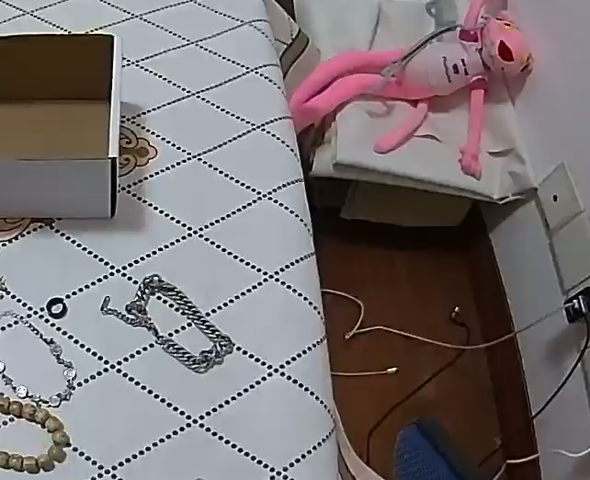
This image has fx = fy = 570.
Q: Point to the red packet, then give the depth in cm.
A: Not visible
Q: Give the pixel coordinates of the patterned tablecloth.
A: column 209, row 278
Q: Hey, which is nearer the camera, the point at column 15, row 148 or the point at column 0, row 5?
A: point at column 15, row 148
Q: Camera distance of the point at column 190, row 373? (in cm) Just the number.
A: 34.9
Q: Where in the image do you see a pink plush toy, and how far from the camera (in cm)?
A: column 437, row 75, 87.2 centimetres
